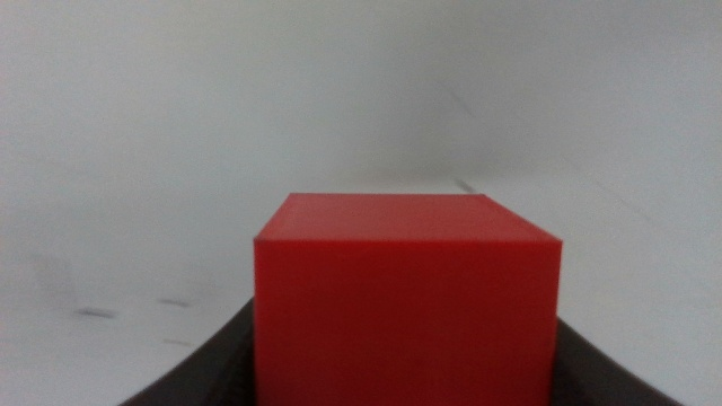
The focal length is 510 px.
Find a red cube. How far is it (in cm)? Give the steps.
Position in the image: (404, 317)
Edges: (255, 299), (556, 299)
Span in the image = 556 - 255 = 301 px
True span: about 5.4 cm
Distance from the camera = focal length * true span / span in the image = 510 * 5.4 / 301 = 9.1 cm
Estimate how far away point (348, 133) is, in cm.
17.3
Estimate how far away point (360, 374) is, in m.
0.090
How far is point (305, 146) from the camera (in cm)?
17.3
